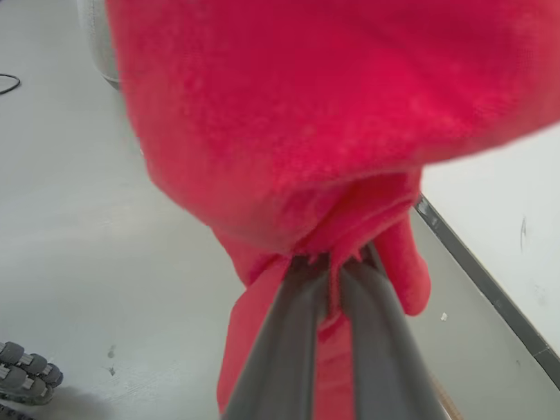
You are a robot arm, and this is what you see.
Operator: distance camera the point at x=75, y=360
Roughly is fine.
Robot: ~0.59 m.
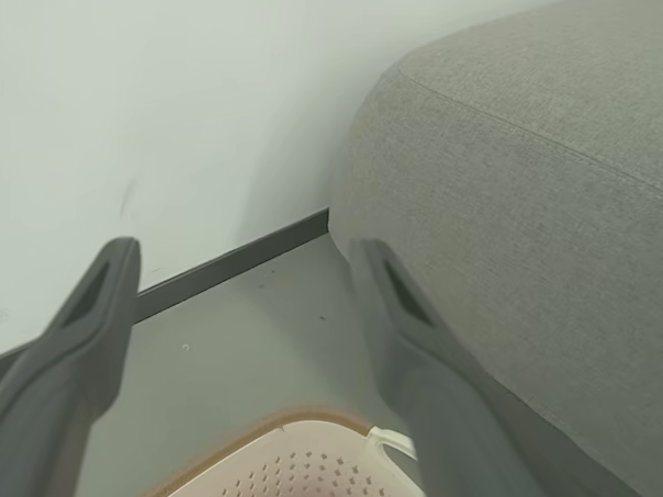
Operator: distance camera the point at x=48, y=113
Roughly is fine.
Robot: ~0.42 m.
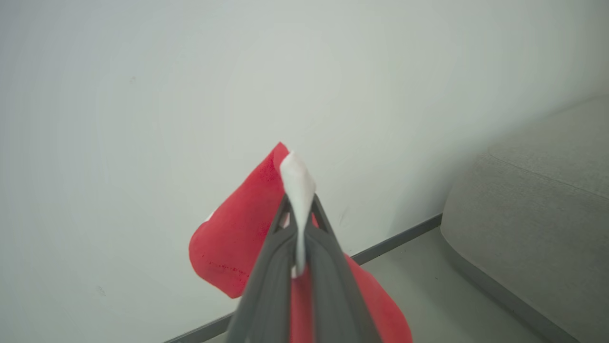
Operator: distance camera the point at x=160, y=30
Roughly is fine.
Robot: ~0.25 m.
